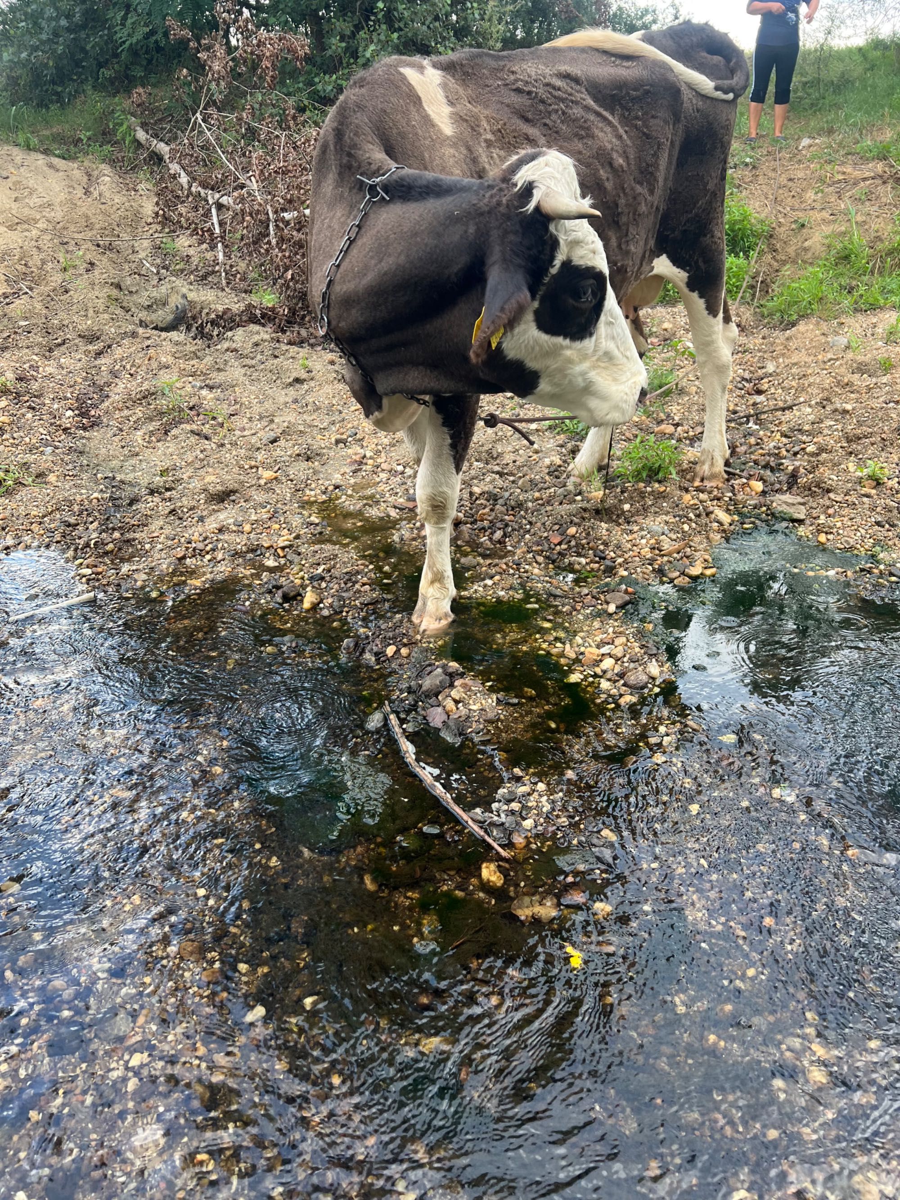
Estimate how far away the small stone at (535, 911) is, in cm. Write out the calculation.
Edges: (511, 909), (559, 910)
True size ≈ 16.3 cm
Size in the image = sqrt((559 - 511)^2 + (910 - 909)^2) = 48 px
Focal length ≈ 810 px
Distance = focal length * true size / size in the image = 810 * 16.3 / 48 = 275.1 cm
